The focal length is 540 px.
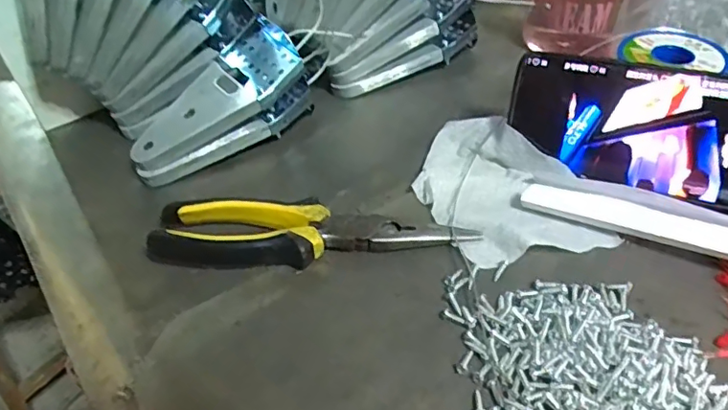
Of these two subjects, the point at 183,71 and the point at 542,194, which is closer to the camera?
the point at 542,194

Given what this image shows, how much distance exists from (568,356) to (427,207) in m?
0.127

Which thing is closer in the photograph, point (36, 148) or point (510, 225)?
point (510, 225)

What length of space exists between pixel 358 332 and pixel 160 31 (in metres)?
0.280

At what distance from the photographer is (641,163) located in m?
0.337

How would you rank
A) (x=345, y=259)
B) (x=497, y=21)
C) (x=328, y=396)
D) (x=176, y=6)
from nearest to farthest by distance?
(x=328, y=396) < (x=345, y=259) < (x=176, y=6) < (x=497, y=21)

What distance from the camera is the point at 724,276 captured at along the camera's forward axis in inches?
11.45

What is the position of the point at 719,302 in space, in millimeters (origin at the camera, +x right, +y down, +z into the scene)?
(186, 51, 282)

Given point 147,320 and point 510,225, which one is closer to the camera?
point 147,320

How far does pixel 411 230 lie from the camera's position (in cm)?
32.5

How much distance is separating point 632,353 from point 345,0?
0.306m

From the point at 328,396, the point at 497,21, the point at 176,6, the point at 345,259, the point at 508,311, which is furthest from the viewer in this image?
the point at 497,21

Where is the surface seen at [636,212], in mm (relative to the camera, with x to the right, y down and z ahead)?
(160, 4, 317)

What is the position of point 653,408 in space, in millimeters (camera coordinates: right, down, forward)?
(126, 88, 234)

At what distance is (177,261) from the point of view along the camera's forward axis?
315mm

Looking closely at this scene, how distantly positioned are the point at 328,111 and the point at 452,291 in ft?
0.694

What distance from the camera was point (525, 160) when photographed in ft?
1.182

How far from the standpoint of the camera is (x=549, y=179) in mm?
344

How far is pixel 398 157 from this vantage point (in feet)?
1.277

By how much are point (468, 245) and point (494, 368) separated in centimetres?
8.0

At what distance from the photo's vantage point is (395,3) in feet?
1.414

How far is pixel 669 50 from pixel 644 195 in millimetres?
110

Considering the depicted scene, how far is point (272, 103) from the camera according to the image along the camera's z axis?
1.279 ft
